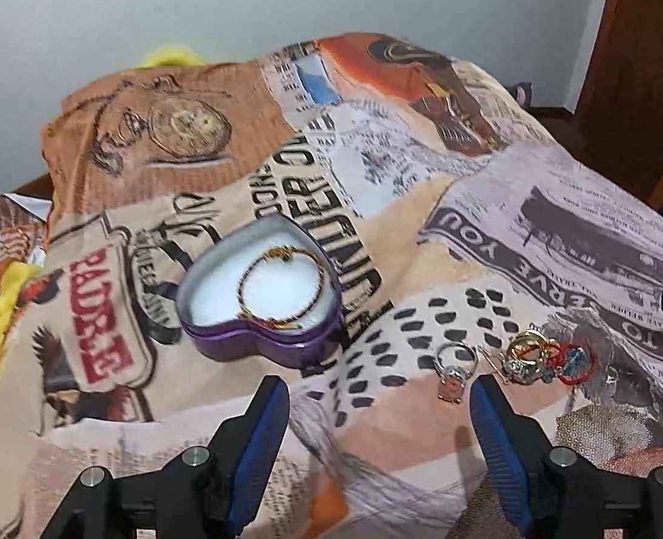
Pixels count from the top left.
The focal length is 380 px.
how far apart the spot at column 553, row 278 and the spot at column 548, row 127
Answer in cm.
200.3
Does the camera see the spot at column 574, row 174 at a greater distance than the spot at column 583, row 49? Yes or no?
no
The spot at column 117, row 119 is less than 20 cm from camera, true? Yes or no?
no
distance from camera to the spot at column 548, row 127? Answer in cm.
172.2
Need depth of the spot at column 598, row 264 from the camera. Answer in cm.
23.2
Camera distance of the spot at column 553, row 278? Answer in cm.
21.5
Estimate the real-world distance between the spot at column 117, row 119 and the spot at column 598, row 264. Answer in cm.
58.5
